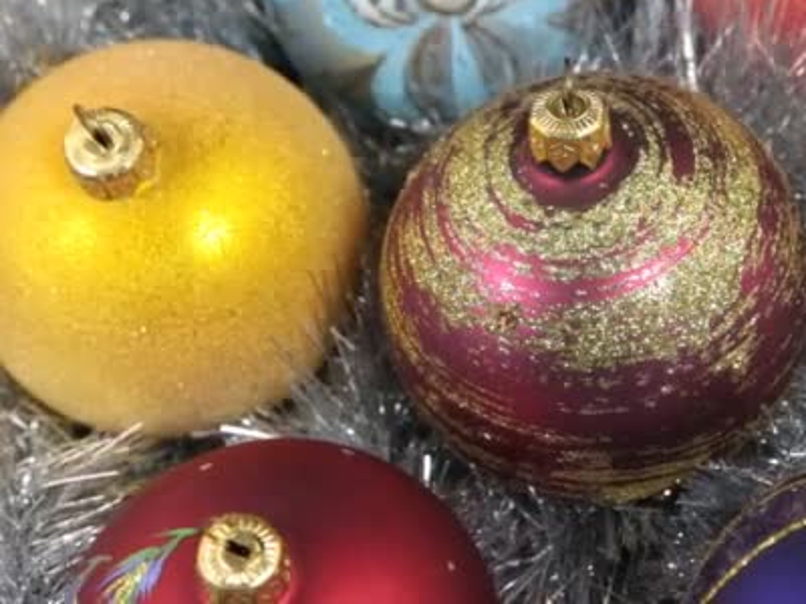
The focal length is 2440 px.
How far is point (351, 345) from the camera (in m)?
0.498
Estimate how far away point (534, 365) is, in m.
0.451
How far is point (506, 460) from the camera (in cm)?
47.3
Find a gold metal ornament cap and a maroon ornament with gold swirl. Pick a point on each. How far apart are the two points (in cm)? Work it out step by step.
Gold metal ornament cap: pixel (109, 152), depth: about 46.5 cm
Maroon ornament with gold swirl: pixel (595, 284), depth: about 44.5 cm
Difference in the image plane: about 9.6 cm
Depth difference = 46.5 - 44.5 = 2.0 cm
Distance = sqrt(difference in the image plane^2 + depth difference^2) = sqrt(9.6^2 + 2.0^2) = 9.8 cm
